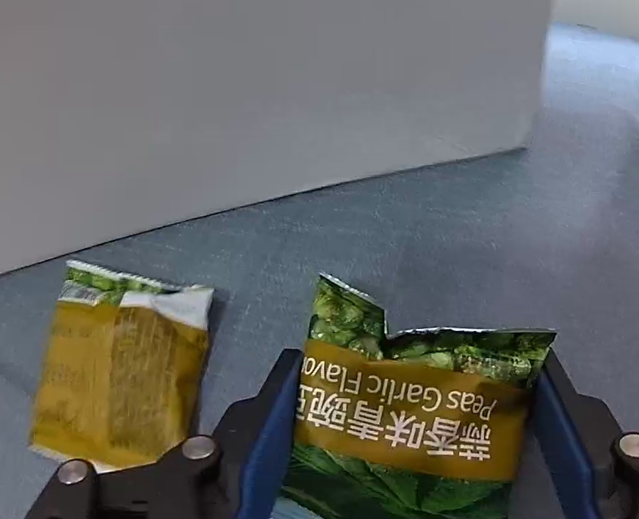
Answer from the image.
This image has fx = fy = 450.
1. Give the pixel coordinates of a white box. Answer in JSON.
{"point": [237, 44]}
2. What is the direct line distance between pixel (522, 430) and pixel (239, 237)? (in cm) Answer in JSON.
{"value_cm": 11.9}
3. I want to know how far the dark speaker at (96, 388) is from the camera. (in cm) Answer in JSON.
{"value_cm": null}
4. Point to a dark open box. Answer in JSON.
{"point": null}
5. Point to a yellow packet, then give the depth in cm. Answer in JSON.
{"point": [116, 382], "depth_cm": 12.5}
